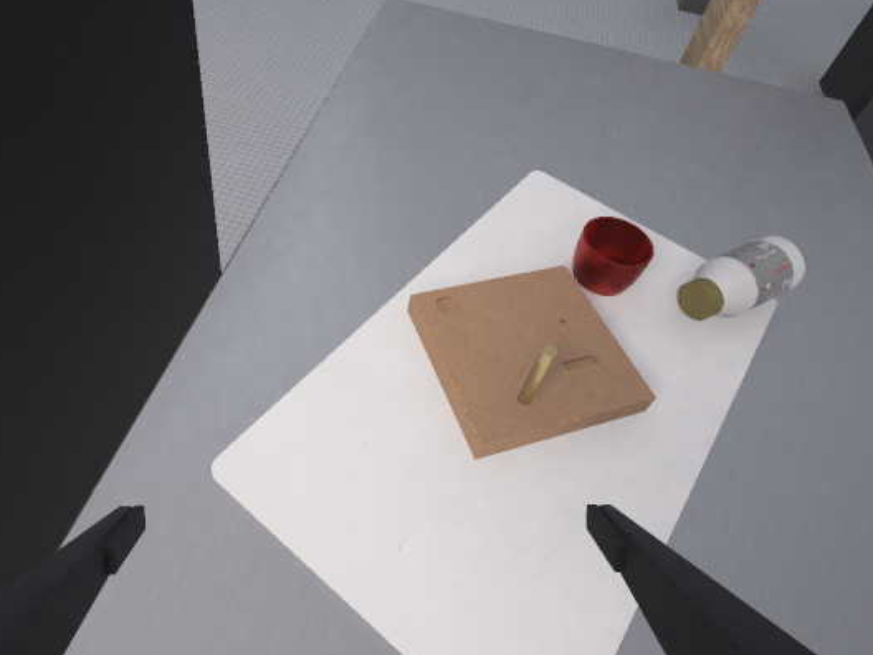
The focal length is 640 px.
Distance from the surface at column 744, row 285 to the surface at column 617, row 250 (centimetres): 9.6
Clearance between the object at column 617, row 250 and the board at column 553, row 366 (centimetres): 1.2
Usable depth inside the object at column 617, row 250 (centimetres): 3.2
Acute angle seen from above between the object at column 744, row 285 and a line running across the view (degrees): 33
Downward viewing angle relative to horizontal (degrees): 51
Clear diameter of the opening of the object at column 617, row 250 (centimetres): 5.1
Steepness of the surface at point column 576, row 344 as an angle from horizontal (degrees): 0
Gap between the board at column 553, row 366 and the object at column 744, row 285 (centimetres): 7.4
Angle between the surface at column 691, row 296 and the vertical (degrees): 0
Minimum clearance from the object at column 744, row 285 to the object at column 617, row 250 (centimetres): 2.8
